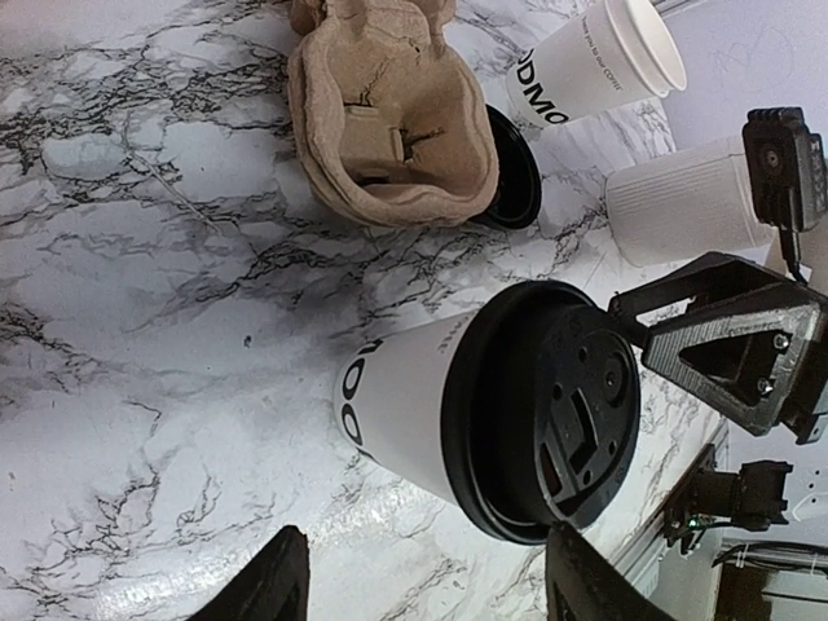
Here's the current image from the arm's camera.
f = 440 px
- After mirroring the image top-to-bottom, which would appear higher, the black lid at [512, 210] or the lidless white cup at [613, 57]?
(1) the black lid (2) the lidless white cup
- (1) the black lid
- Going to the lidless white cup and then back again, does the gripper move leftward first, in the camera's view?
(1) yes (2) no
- (2) no
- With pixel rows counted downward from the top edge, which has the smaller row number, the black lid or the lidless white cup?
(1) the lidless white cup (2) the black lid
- (1) the lidless white cup
